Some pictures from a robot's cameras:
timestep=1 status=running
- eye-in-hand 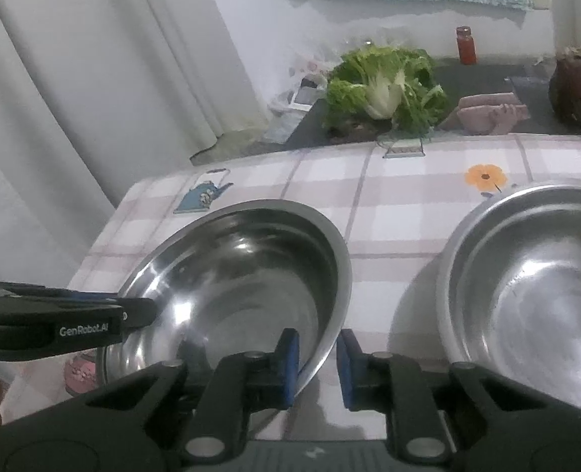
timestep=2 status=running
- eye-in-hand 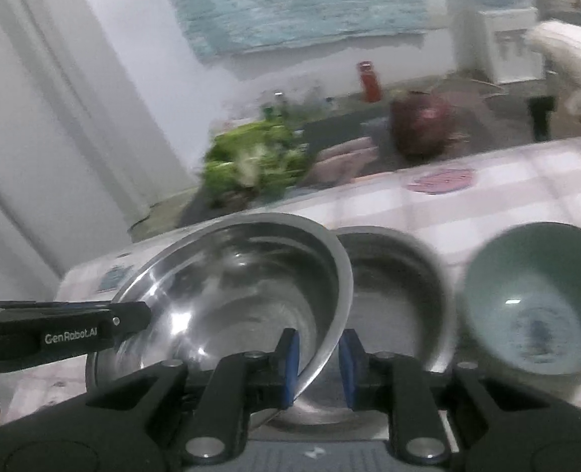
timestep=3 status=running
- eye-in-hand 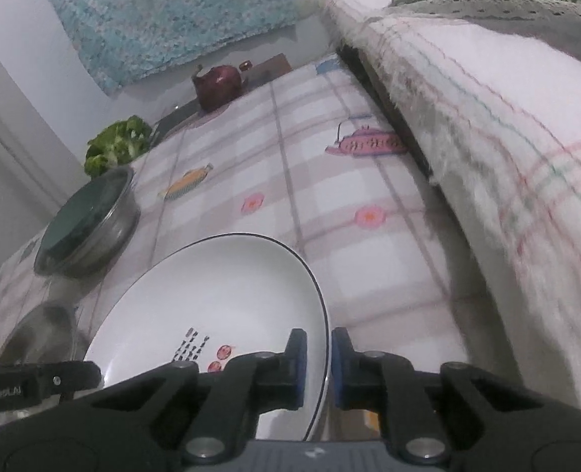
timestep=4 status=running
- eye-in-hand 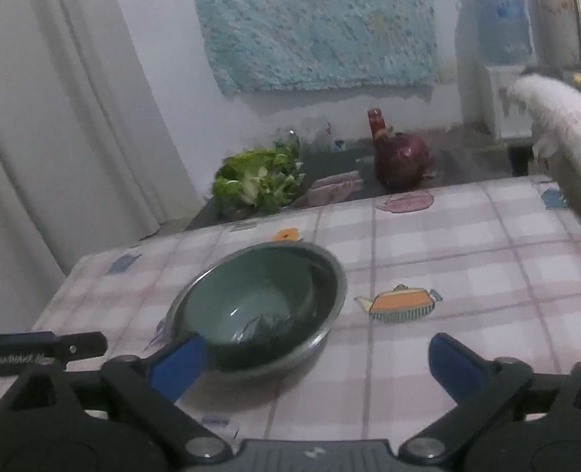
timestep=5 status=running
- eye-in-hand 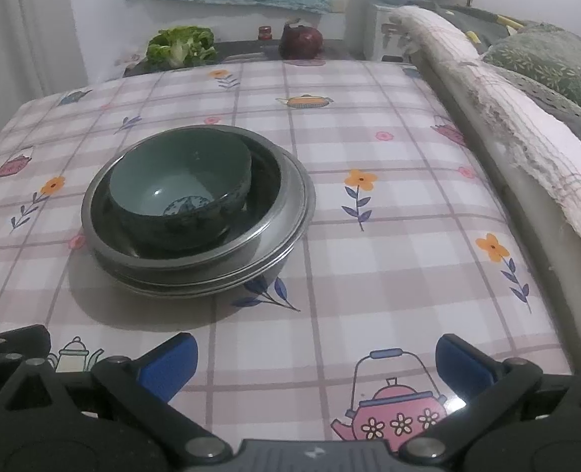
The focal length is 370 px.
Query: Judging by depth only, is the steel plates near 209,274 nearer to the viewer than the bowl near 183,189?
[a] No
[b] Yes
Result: b
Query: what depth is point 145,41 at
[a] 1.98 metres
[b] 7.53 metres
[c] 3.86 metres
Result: a
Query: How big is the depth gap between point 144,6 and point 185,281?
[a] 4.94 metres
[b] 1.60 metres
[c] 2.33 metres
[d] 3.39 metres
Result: b
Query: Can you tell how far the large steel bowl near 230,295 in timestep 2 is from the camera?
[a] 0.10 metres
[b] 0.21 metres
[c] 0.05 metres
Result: b
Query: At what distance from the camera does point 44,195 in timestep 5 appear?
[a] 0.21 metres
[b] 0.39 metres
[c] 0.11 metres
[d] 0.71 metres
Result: b
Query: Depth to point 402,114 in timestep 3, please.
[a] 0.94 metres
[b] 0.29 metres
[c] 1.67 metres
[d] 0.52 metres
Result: b
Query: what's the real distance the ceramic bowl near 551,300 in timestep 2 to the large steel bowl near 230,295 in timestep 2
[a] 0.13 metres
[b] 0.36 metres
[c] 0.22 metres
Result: c
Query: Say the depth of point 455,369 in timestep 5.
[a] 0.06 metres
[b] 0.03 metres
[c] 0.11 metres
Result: c
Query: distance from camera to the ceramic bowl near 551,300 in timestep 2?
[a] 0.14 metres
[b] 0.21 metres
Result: b
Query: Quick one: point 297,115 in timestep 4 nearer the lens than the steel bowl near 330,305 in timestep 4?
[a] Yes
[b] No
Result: b
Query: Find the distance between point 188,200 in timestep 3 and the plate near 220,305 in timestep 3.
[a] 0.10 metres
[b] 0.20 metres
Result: b
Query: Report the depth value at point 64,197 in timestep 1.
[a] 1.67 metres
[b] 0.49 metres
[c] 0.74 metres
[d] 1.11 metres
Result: d
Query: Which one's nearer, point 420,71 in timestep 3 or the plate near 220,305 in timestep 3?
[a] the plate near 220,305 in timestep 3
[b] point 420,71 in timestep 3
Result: a
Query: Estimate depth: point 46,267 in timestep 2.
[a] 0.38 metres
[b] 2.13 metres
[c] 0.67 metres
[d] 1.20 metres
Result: d
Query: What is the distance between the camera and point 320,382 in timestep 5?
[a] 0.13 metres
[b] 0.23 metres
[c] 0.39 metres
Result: b
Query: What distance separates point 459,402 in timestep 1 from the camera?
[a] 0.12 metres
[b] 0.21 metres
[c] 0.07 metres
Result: c
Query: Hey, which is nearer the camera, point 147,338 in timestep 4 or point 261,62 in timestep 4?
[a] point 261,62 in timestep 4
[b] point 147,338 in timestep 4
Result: b
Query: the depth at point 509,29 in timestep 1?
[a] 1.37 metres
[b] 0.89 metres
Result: a
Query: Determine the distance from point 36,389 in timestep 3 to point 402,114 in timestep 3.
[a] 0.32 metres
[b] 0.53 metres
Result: a
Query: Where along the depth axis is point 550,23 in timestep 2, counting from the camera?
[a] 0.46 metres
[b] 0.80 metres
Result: a
